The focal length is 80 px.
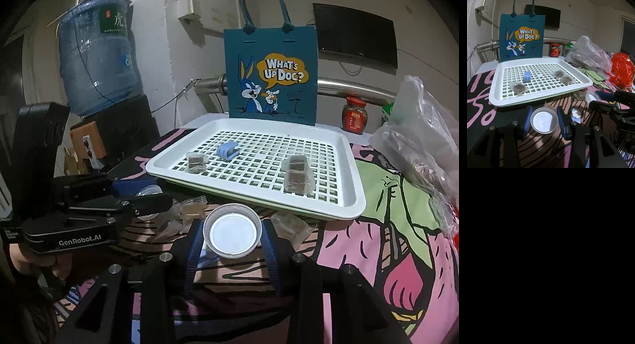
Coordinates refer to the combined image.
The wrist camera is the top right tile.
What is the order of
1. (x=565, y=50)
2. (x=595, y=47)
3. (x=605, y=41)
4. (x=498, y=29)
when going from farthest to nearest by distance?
(x=605, y=41) → (x=498, y=29) → (x=565, y=50) → (x=595, y=47)

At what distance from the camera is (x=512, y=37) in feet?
1.113

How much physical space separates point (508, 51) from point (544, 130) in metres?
0.428

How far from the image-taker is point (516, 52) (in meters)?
0.394

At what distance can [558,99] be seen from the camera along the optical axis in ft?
0.706

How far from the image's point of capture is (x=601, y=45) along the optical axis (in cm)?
185.5

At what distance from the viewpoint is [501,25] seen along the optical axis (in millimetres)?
259

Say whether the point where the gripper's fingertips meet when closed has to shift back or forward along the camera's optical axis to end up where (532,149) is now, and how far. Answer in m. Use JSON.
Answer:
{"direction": "back", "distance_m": 0.029}

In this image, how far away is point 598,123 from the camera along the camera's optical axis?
0.517 feet

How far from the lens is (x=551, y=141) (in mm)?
119

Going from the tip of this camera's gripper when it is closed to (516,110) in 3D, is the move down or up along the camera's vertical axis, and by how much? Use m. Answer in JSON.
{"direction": "down", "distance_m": 0.021}

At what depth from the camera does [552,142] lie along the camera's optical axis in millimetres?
116

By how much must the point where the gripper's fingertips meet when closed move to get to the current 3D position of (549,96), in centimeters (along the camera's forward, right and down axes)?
(4.4, 0.7, -1.4)

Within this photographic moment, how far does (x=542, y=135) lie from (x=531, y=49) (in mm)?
436

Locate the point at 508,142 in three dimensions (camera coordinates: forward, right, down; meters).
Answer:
(0.043, -0.033, 0.047)

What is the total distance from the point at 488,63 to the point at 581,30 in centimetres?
227.4

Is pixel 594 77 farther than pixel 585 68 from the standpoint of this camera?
No

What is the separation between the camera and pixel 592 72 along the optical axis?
0.425 metres

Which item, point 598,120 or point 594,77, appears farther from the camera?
point 594,77

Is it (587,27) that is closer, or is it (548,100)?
(548,100)

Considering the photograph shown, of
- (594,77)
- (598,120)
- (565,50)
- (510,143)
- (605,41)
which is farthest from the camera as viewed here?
(605,41)

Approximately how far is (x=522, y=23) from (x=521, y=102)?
421 millimetres

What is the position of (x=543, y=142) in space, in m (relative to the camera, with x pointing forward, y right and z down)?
(0.115, -0.011, 0.105)

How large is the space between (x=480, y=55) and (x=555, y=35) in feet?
5.279

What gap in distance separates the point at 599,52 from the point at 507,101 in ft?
1.830

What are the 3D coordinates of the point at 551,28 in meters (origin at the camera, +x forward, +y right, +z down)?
(1.419, 0.029, -1.193)

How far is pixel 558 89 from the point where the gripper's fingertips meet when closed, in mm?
72
